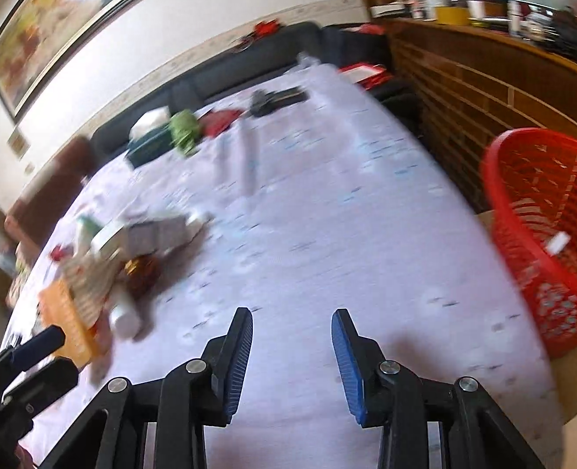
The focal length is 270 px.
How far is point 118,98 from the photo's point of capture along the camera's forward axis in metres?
1.552

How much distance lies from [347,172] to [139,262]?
0.775 ft

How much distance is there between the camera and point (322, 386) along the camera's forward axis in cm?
14.3

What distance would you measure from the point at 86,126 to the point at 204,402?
8.188 ft

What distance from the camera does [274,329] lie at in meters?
0.182

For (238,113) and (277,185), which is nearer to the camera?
(277,185)

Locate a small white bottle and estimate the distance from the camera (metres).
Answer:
(124, 315), 0.213 metres

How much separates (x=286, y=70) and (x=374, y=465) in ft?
5.247

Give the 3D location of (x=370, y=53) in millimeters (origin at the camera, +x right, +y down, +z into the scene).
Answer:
(397, -895, 1061)

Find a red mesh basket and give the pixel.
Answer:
(566, 223)

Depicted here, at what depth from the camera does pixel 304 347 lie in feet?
0.543

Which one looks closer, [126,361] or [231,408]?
[231,408]

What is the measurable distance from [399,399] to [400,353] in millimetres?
90

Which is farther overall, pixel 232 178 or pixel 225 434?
pixel 232 178

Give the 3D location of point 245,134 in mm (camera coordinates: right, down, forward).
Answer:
(-74, -173, 437)

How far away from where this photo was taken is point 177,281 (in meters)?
0.253

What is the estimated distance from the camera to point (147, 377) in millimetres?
184

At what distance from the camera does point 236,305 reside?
0.209 meters

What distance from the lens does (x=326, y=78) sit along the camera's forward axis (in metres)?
0.534
